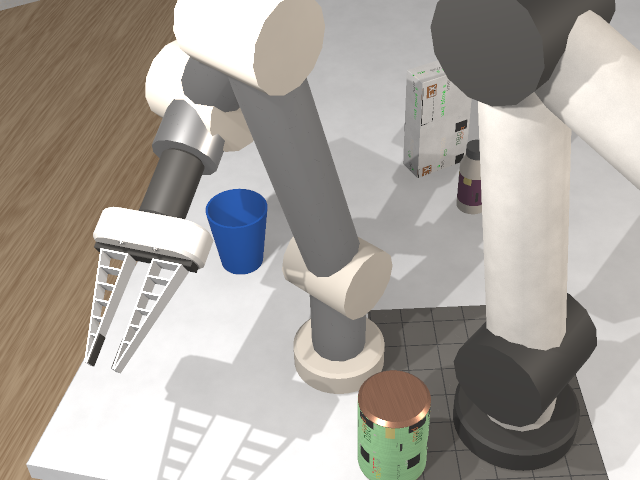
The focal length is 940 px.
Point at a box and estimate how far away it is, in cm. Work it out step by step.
Pixel: (434, 120)
Edges: (405, 118), (469, 120)
Apparent size = sqrt((469 - 405)**2 + (120 - 118)**2) = 64 px
Real size ~ 9.6 cm
Distance = focal length * real size / apparent size = 940 * 9.6 / 64 = 141.0 cm
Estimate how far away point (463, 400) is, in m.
1.031
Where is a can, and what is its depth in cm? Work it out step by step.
Pixel: (393, 426)
Edges: (358, 424), (428, 424)
Apparent size = 428 - 358 = 70 px
Real size ~ 7.0 cm
Distance = focal length * real size / apparent size = 940 * 7.0 / 70 = 94.0 cm
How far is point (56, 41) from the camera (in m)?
3.419
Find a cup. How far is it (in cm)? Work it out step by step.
Pixel: (241, 240)
Edges: (230, 190), (255, 270)
Apparent size = sqrt((255 - 230)**2 + (270 - 190)**2) = 84 px
Real size ~ 11.1 cm
Distance = focal length * real size / apparent size = 940 * 11.1 / 84 = 124.2 cm
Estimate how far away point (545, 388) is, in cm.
91.1
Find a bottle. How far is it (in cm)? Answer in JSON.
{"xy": [470, 180], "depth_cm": 128.5}
